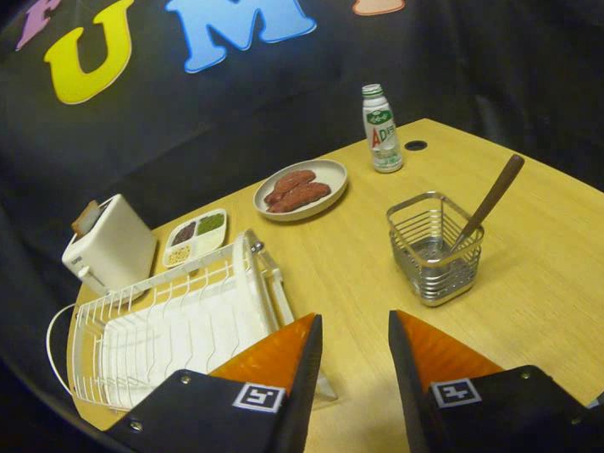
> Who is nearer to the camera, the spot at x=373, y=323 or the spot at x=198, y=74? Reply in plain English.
The spot at x=373, y=323 sits closer.
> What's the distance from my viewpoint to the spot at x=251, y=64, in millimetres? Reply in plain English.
Close to 598 millimeters.
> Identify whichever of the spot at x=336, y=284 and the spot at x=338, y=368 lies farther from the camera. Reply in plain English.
The spot at x=336, y=284 sits farther back.
